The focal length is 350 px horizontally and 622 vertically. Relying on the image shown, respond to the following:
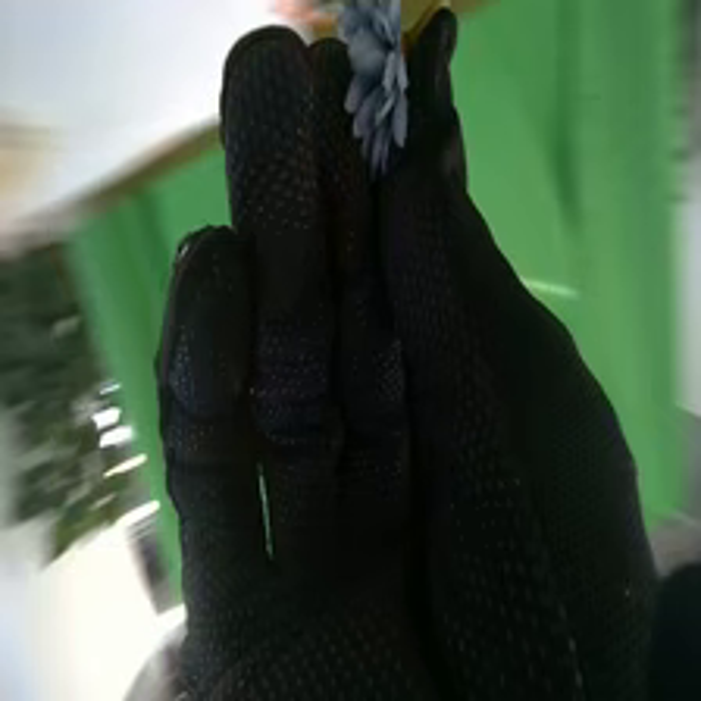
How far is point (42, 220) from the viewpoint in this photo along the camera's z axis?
1.073ft

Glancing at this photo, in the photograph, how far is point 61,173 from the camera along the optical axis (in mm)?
274

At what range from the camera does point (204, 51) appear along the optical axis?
23.0cm

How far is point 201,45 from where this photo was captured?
224 mm

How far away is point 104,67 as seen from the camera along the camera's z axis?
20.2cm

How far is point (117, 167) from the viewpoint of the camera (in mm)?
311

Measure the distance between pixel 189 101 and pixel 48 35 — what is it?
10.6 cm

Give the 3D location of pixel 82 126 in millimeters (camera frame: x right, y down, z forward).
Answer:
(-184, -85, 238)

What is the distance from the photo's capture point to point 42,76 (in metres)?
0.188

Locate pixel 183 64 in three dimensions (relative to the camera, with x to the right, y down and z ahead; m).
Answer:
(-0.112, -0.105, 0.230)

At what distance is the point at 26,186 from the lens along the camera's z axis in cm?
26.9

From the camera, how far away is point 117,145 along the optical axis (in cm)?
27.9

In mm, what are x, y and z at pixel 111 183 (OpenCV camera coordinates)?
(-230, -88, 333)
